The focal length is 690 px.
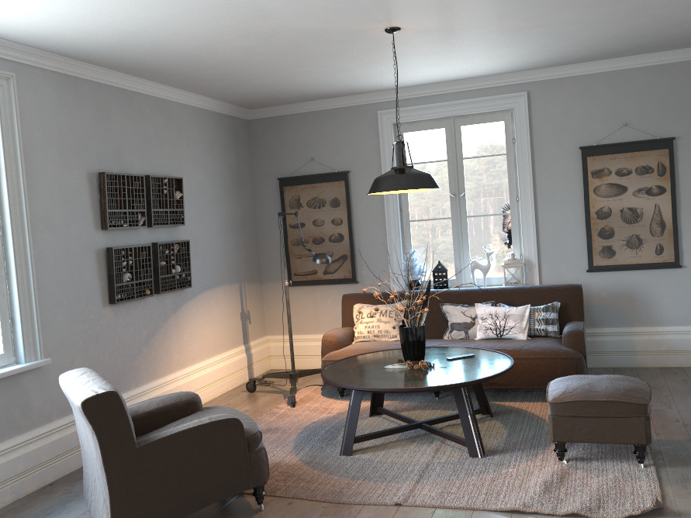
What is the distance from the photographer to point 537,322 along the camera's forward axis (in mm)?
5602

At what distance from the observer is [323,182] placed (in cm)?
698

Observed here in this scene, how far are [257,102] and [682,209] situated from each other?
4.06 meters

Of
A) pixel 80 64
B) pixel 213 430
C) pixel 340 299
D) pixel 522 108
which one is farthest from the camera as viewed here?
pixel 340 299

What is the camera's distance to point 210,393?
6191 mm

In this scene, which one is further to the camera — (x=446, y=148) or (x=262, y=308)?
(x=262, y=308)

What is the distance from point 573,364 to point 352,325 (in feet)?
6.79

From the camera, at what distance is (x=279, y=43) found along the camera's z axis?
470 cm

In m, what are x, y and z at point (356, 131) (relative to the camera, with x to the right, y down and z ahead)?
(0.11, -1.28, 6.87)

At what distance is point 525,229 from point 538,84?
133 cm

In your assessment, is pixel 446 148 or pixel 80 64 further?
pixel 446 148

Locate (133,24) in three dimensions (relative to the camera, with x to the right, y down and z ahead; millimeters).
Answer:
(-1244, -1375, 4053)

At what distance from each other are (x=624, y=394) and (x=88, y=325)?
351cm

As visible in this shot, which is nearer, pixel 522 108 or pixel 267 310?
pixel 522 108

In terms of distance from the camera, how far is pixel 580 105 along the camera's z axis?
6.15 meters

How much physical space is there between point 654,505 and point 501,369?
4.33 ft

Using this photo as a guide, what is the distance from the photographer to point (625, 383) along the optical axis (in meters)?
3.94

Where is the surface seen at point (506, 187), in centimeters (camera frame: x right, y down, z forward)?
(152, -68, 646)

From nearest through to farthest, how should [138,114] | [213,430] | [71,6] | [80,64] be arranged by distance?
[213,430], [71,6], [80,64], [138,114]

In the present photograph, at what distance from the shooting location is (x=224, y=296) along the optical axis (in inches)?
260

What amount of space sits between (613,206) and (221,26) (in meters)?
3.78

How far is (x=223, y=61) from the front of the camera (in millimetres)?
5080

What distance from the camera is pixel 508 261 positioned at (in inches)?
248
